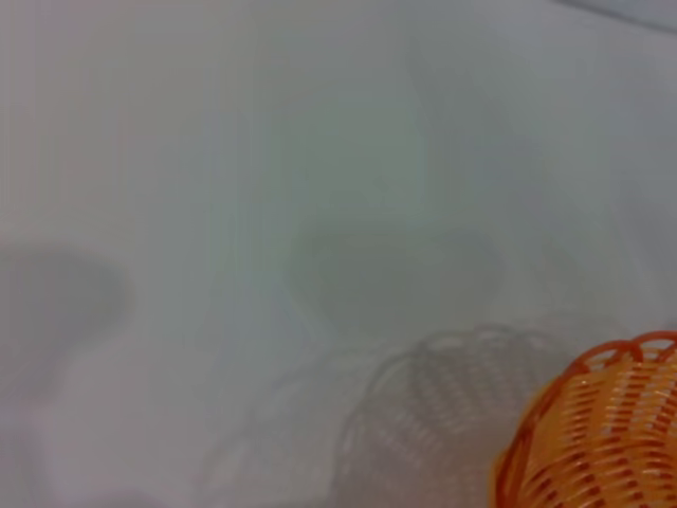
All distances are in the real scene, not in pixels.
As the crow flies, point [616, 168] to point [358, 246] is 219mm.
The picture puts point [20, 285] at a depth of 202mm.
The vector from point [34, 36] to point [509, 125] has a length of 246mm.
distance from point [645, 393] to point [20, 285] is roughly 248mm
Between point [34, 36] and point [645, 393], the one that lies farther from the camera is point [645, 393].
From the camera's viewpoint, the farther of point [92, 246] and point [616, 168] is point [616, 168].
